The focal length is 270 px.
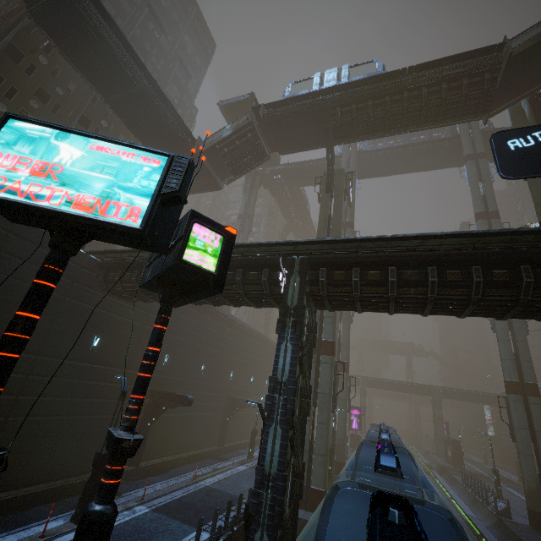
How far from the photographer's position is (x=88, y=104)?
26.2 metres

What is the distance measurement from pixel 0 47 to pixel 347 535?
33.5 meters

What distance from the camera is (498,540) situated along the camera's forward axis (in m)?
19.1

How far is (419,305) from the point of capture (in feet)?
35.1

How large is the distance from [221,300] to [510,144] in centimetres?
1311

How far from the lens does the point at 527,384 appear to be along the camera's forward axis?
23.1 metres

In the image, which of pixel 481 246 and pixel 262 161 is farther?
pixel 262 161

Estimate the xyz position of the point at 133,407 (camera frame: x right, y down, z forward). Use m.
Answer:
(-2.59, 2.59, 5.13)

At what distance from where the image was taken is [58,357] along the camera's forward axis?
1509 cm

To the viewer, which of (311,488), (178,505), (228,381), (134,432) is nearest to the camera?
(134,432)

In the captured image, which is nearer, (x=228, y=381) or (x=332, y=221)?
(x=332, y=221)

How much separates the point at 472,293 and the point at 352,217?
1112 inches

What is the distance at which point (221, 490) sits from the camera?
17.1 metres

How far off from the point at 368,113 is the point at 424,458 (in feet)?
183

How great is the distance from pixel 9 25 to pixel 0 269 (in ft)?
72.2

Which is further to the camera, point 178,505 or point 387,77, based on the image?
point 387,77

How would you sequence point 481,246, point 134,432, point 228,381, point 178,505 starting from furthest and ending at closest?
point 228,381, point 178,505, point 481,246, point 134,432

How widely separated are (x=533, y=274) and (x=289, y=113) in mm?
22410

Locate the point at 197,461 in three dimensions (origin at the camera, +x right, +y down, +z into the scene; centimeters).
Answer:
(-605, 1577, 2238)

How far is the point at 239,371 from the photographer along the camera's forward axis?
111 feet

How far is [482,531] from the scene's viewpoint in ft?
61.7

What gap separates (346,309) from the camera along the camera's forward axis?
12805 millimetres

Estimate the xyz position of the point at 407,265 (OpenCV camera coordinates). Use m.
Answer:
(5.29, -0.18, 10.41)
